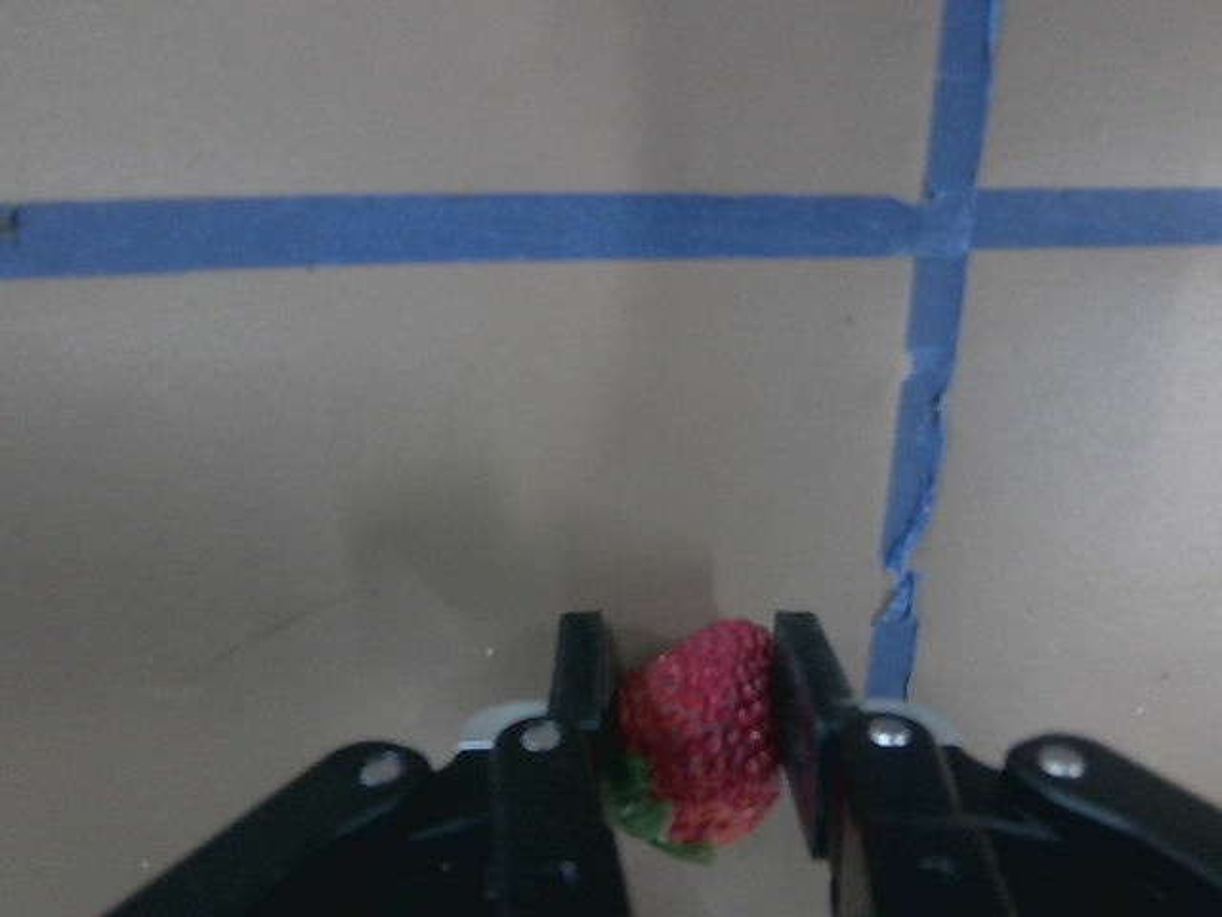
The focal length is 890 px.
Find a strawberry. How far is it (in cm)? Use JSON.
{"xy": [694, 784], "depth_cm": 13.5}
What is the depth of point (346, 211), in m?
0.127
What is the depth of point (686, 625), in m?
0.161
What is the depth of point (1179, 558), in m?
0.182
